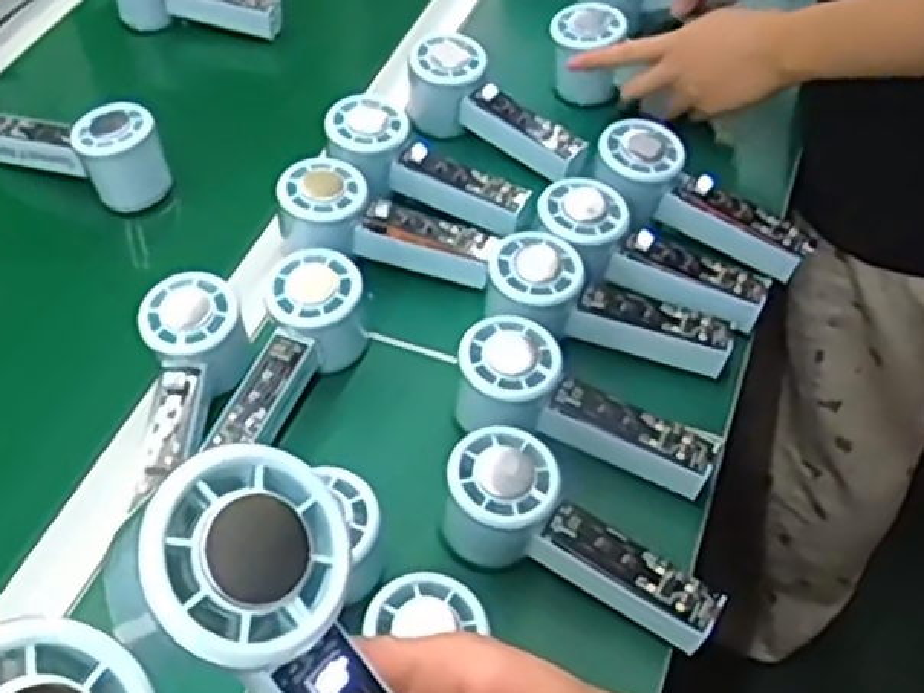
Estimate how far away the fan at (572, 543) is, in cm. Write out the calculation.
Opposite edges: (447, 486), (722, 599)
Actual span ≈ 15.4 cm
Span in the image = √((722 − 447)² + (599 − 486)²) = 297 px
Focal length ≈ 1020 px
Depth = focal length × actual span / span in the image = 1020 × 15.4 / 297 = 52.9 cm
